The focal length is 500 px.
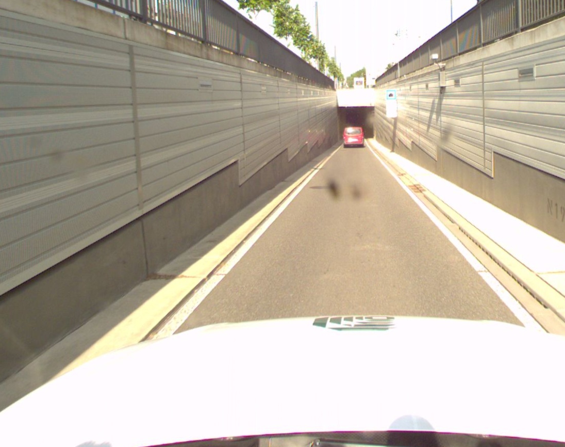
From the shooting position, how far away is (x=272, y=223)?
8.60 m

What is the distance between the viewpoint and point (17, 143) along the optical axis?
3524mm

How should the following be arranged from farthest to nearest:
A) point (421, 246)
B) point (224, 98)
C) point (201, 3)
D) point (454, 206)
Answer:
1. point (454, 206)
2. point (224, 98)
3. point (201, 3)
4. point (421, 246)

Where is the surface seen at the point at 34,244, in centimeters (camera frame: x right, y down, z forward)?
(-166, 11, 377)

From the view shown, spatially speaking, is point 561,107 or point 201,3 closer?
point 561,107

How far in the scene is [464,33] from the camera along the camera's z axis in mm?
11389

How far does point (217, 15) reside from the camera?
9053 millimetres

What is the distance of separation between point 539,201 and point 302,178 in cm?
973

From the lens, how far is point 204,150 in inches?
298

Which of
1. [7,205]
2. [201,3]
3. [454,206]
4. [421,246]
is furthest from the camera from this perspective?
[454,206]

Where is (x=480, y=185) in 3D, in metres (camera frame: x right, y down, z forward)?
(4.21, -0.77, 10.19)

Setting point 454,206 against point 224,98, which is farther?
point 454,206

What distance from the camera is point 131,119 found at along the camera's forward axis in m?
5.08

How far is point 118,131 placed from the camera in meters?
4.86

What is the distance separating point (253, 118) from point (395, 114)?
1938 centimetres

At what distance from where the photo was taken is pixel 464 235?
7.03m

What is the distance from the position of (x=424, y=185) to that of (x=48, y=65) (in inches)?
423

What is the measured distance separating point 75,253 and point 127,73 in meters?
1.86

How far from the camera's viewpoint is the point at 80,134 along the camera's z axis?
13.9ft

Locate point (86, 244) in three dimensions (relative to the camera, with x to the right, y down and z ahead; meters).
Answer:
(-1.55, 0.13, 4.41)

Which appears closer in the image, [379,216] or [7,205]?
[7,205]

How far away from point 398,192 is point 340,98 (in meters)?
53.0

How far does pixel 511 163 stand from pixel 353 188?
18.8 feet
